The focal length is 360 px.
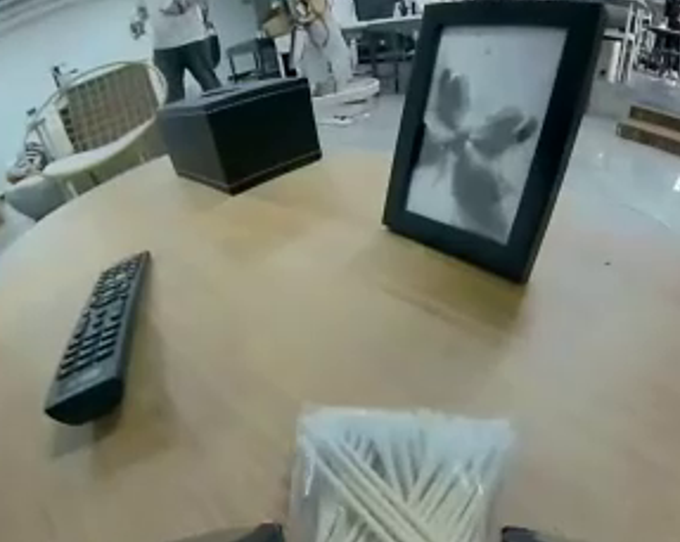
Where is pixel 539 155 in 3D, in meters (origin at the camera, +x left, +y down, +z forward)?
(-0.101, -0.065, 0.169)

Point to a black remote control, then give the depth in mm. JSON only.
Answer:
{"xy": [100, 334], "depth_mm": 187}

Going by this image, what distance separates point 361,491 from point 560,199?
287 mm

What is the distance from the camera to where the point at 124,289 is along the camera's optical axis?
233mm

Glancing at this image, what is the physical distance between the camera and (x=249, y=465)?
125 mm

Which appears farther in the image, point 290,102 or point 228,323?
point 290,102

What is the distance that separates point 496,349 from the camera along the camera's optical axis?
0.498 ft

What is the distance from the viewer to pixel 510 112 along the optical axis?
7.06 inches

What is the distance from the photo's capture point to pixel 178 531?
0.346ft

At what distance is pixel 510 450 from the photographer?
10.9 centimetres

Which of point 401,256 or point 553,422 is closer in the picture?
point 553,422

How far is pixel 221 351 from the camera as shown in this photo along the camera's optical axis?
18.5 cm

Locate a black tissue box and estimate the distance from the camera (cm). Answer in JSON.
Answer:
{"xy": [240, 128], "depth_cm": 36.9}

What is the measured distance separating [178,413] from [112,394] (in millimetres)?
35

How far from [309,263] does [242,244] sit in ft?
0.24

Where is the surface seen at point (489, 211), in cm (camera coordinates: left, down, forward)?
(-8.5, -3.7, 19.6)

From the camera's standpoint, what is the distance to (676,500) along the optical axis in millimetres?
74

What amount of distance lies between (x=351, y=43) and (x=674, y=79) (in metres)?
3.53
